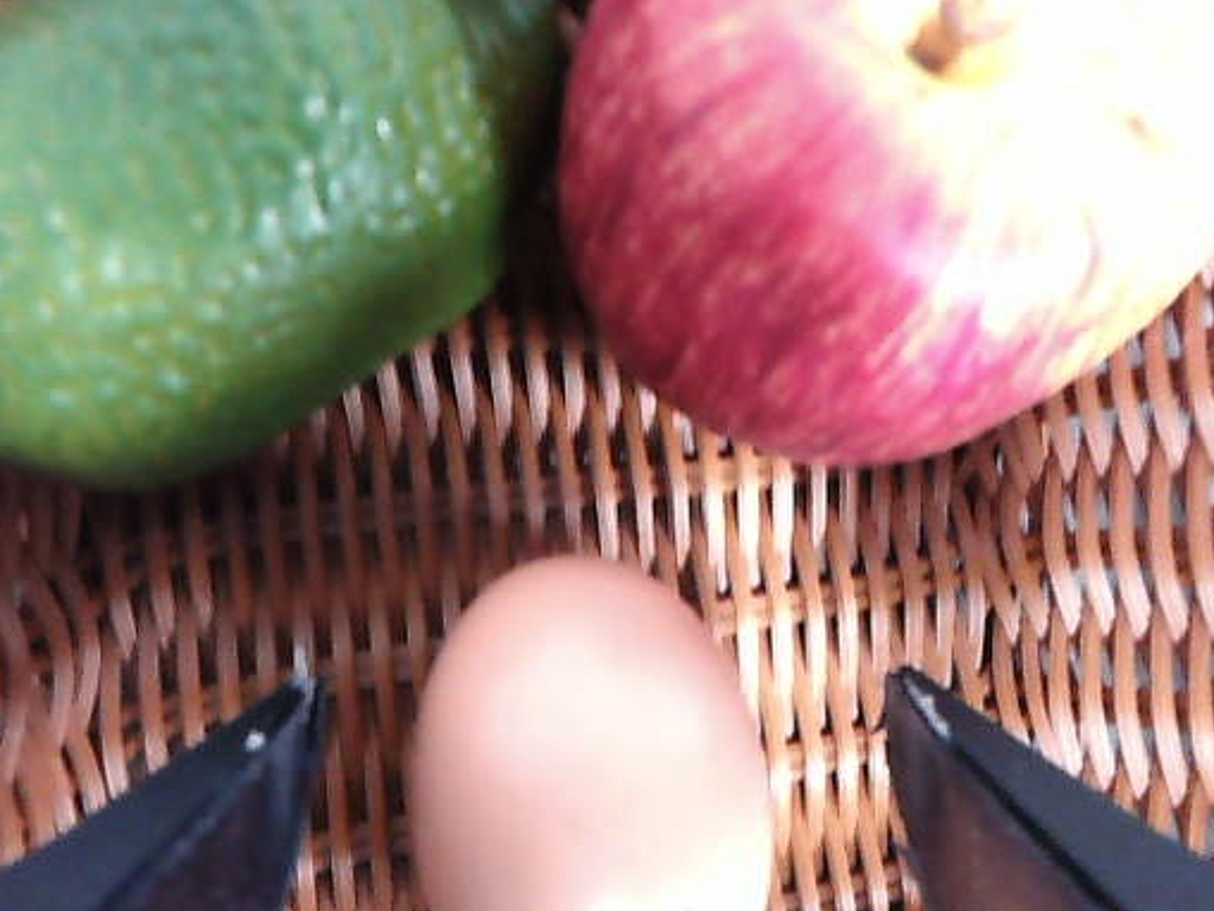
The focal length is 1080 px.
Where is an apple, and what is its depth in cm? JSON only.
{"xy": [909, 134], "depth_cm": 9.4}
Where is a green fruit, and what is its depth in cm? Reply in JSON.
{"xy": [215, 170], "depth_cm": 10.1}
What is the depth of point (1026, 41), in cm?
9.7
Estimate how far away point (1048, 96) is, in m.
0.097
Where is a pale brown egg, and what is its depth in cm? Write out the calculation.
Location: (587, 766)
Edges: (411, 788), (766, 788)
Size in the image = 766 − 411 = 355 px
Physical size ≈ 4.3 cm
Depth = focal length × physical size ÷ size in the image = 1080 × 4.3 ÷ 355 = 13.1 cm
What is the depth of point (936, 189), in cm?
9.4
